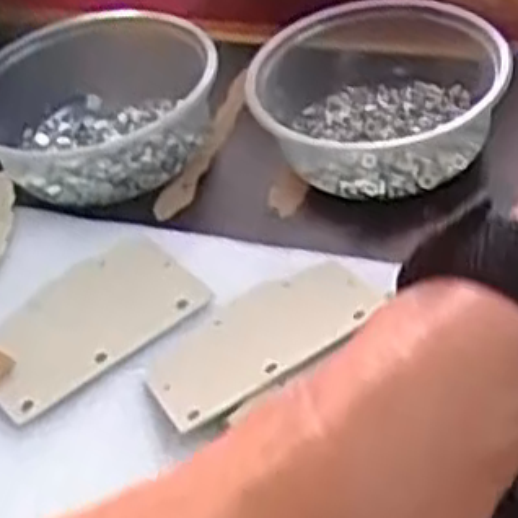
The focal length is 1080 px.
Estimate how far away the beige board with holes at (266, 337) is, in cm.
39.0
